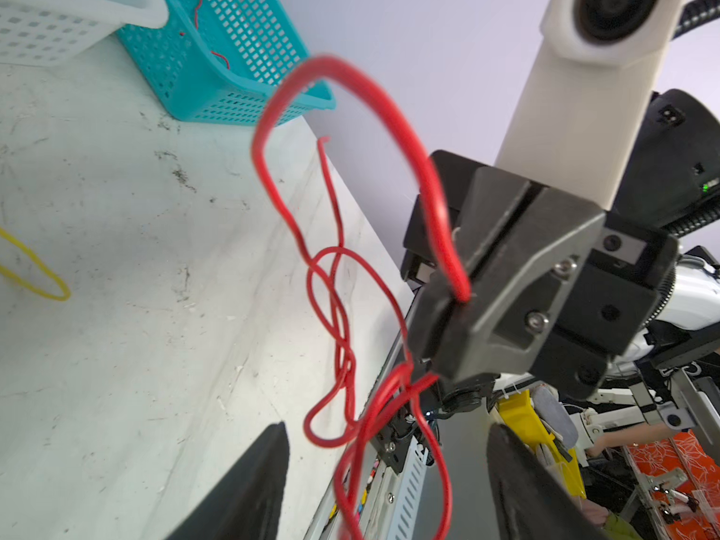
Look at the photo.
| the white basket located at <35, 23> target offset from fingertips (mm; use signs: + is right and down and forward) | [-239, -126, 204] |
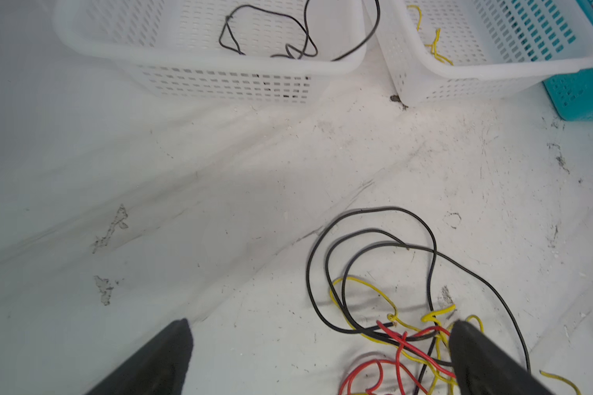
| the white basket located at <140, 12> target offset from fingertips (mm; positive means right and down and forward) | [-205, -120, 296] |
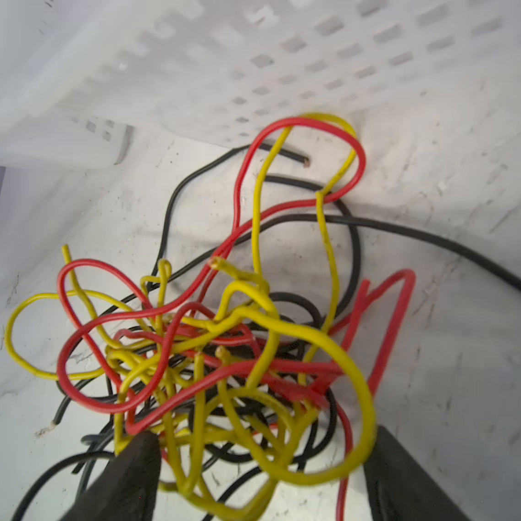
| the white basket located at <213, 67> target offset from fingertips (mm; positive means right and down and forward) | [-11, -95, 40] |
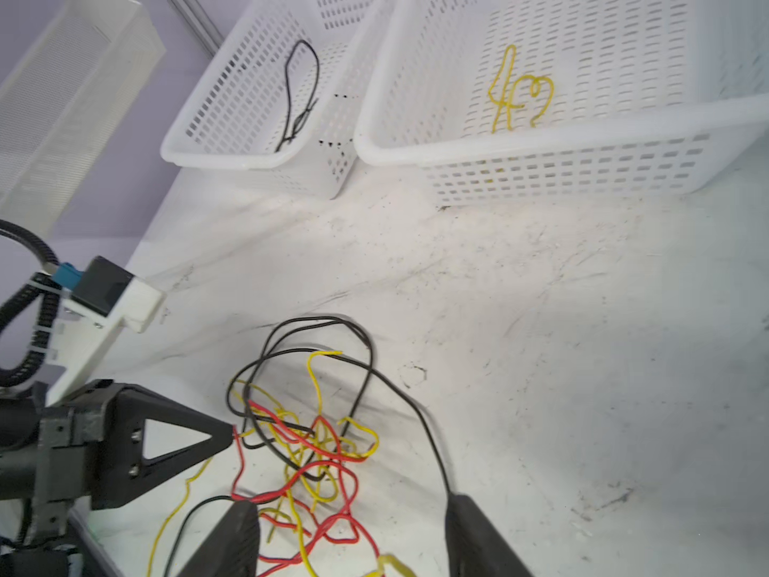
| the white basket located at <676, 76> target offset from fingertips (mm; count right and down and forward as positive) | [263, -114, 266] |
